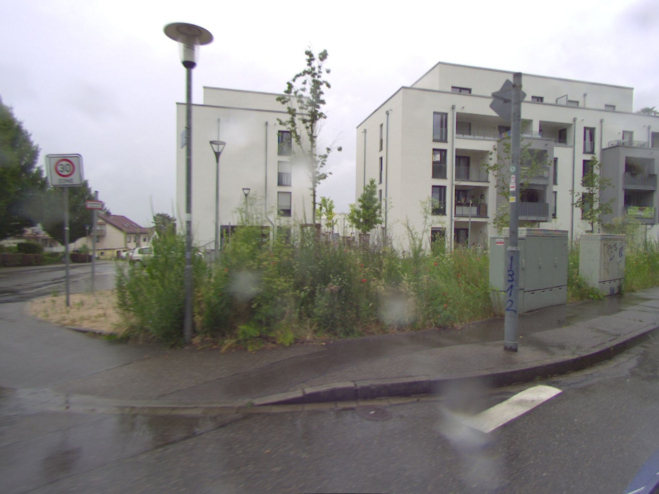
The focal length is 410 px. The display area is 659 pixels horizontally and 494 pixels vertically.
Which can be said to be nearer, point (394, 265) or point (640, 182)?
point (394, 265)

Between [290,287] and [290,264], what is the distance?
439 millimetres

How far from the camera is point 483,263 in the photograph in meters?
9.19

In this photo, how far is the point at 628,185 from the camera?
35.0 metres

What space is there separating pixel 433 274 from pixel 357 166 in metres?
38.1

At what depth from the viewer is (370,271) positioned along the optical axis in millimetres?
6830

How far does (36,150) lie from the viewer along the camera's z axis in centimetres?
3151

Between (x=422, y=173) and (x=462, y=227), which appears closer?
(x=422, y=173)

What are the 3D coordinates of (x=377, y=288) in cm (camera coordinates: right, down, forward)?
(80, 65, 668)

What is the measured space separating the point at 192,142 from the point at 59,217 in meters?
52.0

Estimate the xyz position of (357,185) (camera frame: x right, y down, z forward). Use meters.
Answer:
(3.13, -6.56, 44.68)

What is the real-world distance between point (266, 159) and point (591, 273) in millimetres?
33604

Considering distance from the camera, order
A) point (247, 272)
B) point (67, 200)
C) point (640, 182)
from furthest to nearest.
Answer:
point (67, 200) > point (640, 182) > point (247, 272)

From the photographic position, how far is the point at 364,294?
6.42 meters

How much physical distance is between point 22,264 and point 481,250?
34.5m

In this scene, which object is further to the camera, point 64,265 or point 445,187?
point 64,265

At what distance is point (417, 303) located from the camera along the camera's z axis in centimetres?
683

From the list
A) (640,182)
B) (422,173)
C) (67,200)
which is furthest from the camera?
(67,200)

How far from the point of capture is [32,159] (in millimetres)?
30195

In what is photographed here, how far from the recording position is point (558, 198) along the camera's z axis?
3583cm

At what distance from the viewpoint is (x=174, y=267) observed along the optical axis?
607 centimetres

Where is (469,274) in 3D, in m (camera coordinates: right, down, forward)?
(3.10, 0.59, 8.93)

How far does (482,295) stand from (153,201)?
5.79 m
